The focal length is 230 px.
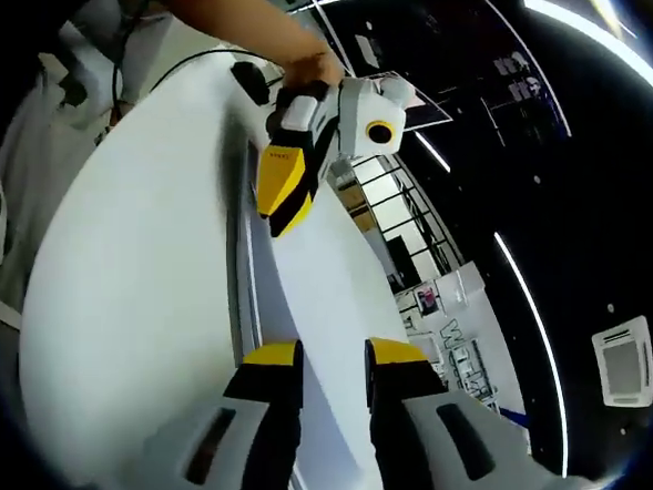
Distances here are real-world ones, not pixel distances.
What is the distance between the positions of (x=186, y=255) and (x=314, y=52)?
230 mm

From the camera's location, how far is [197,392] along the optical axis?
0.246ft

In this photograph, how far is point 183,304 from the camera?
93mm

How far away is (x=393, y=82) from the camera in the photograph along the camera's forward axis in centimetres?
17.9

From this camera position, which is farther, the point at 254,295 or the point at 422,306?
the point at 422,306

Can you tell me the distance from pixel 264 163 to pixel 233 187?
0.177 ft

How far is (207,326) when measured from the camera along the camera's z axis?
0.332 ft

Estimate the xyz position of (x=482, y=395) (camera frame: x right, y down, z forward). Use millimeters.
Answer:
(3292, 3238, 3371)

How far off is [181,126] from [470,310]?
18.476 feet

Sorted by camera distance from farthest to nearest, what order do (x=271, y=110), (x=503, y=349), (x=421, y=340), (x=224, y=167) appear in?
(x=503, y=349) → (x=421, y=340) → (x=271, y=110) → (x=224, y=167)

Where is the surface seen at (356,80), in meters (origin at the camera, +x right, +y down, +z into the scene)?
(0.028, -0.158, 0.183)

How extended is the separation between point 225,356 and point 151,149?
124mm

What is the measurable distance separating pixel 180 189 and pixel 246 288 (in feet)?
0.24

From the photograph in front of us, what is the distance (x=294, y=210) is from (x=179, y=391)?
0.14 meters

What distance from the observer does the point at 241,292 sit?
0.414 ft

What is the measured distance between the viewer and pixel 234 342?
0.371 ft

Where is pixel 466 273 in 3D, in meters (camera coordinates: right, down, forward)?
(3.260, 0.677, 4.756)

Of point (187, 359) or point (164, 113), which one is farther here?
point (164, 113)

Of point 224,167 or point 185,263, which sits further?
point 224,167

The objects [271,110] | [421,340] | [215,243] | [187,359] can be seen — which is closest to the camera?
[187,359]

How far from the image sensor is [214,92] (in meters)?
0.20

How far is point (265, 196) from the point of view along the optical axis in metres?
0.14

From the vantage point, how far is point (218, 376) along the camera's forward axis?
0.09m
